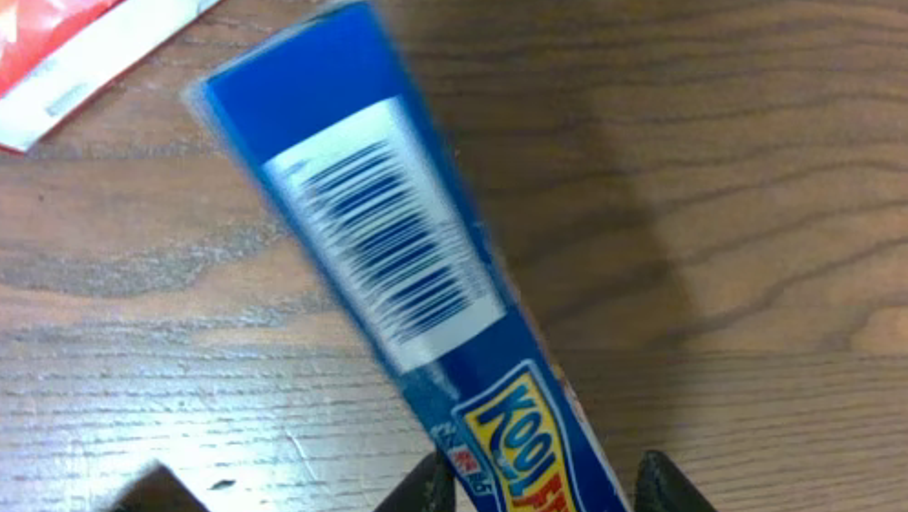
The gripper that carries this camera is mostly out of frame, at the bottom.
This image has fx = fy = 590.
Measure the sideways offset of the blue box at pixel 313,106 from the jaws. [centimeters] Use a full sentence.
In the left-right direction, the blue box at pixel 313,106 is displaced from the claw by 2.9 cm to the left.

